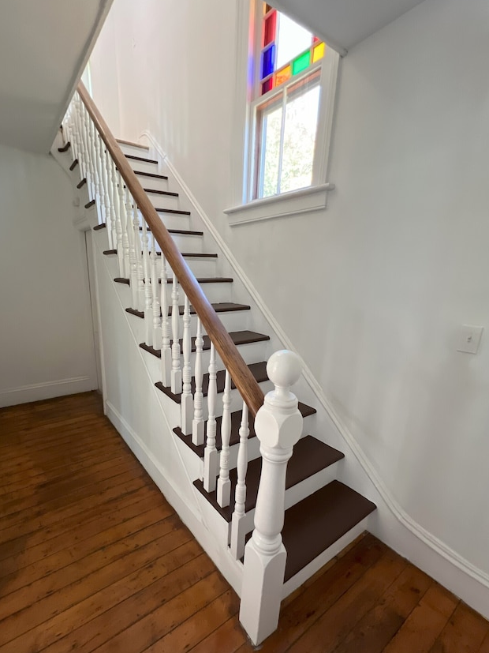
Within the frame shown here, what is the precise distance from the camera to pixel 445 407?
128cm

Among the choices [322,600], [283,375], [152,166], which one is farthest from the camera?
[152,166]

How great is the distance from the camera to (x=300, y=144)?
1.87m

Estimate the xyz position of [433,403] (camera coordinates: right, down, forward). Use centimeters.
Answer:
(83, 34, 132)

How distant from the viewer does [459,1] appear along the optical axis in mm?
1100

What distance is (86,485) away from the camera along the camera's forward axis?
187 cm

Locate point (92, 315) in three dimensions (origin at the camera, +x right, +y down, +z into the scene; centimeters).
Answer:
(-159, -12, 316)

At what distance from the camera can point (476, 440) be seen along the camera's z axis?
47.3 inches

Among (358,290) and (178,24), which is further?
(178,24)

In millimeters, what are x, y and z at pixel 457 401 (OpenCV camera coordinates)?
(886, 311, 1239)

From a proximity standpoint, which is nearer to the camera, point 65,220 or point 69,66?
point 69,66

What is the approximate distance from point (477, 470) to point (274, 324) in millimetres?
1270

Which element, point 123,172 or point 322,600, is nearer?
point 322,600

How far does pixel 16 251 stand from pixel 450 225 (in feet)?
10.7

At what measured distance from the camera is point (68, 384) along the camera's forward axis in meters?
3.14

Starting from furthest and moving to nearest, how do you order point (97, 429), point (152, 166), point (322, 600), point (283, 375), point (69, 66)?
point (152, 166) > point (97, 429) > point (69, 66) > point (322, 600) > point (283, 375)

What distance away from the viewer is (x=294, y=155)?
192cm

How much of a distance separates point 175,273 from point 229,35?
2053 millimetres

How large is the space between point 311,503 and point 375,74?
2099 mm

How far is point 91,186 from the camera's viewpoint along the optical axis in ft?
7.49

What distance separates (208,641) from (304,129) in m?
2.52

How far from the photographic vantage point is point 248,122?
2136mm

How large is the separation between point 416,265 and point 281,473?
1048mm
